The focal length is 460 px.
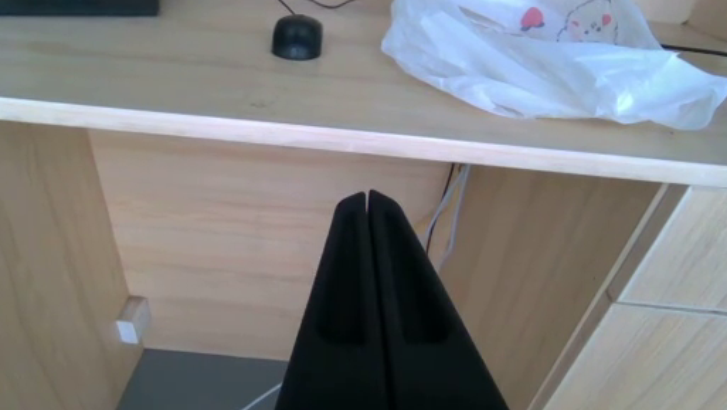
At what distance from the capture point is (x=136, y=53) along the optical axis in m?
0.446

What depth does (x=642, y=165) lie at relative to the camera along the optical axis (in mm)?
365

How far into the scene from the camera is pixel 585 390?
0.512 metres

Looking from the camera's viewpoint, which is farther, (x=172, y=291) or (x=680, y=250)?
(x=172, y=291)

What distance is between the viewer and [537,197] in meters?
0.597

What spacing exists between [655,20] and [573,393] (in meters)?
0.627

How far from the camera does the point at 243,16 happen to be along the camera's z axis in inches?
22.94

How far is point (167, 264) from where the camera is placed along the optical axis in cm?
105.5

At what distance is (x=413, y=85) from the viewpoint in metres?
0.436

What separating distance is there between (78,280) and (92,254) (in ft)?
0.213

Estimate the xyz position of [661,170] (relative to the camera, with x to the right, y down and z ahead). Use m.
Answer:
(0.229, -0.026, 0.368)

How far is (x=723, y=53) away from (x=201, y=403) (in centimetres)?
124.4

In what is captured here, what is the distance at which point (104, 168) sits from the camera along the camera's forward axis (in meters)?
0.900

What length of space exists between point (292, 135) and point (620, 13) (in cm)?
39.4

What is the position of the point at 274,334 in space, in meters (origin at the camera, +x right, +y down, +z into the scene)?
(-0.244, 0.351, 1.207)

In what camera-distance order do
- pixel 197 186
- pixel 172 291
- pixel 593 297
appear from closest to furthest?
pixel 593 297
pixel 197 186
pixel 172 291

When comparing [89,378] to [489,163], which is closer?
[489,163]
